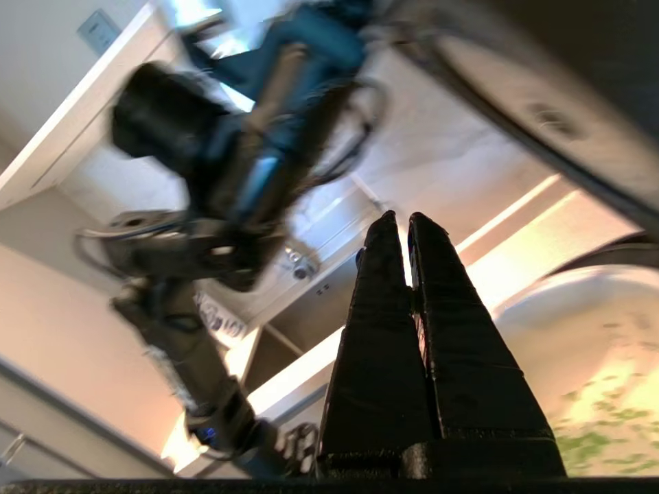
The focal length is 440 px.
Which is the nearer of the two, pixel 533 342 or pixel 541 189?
pixel 533 342

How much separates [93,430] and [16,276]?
0.396 m

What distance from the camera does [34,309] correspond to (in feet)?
3.548

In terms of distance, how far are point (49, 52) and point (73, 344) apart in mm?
731

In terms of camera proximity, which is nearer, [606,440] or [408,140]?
[606,440]

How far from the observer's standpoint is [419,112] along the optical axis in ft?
2.398

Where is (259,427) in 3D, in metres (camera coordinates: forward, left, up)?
(0.728, 0.111, -0.291)

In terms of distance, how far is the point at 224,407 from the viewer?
2.214 ft

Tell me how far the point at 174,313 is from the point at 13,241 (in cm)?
79.8

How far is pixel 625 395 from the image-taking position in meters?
0.350

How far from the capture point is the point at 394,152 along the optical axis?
76.3cm

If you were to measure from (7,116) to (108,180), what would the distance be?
0.912ft

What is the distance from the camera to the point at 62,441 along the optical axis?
1001 mm

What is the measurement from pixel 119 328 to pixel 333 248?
0.614 m

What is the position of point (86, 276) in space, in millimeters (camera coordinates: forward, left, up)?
(1220, 628, -76)

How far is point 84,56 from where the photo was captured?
1.187 m

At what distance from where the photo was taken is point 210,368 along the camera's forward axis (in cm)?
64.3

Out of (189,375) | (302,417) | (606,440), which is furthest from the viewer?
(302,417)

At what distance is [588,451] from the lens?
13.49 inches

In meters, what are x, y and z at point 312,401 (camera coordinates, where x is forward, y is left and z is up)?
(0.961, 0.034, -0.331)

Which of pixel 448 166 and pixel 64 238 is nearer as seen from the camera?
pixel 448 166

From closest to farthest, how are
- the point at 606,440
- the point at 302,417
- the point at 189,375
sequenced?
the point at 606,440 < the point at 189,375 < the point at 302,417

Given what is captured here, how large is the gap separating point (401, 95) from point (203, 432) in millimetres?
609
